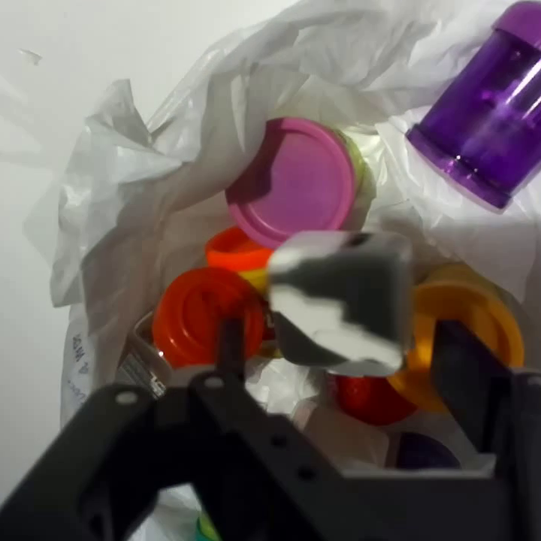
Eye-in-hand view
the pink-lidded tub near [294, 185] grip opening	42 millimeters
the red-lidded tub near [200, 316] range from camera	210 millimeters
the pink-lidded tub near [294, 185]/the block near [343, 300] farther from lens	The pink-lidded tub
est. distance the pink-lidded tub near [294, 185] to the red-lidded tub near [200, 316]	61 millimeters
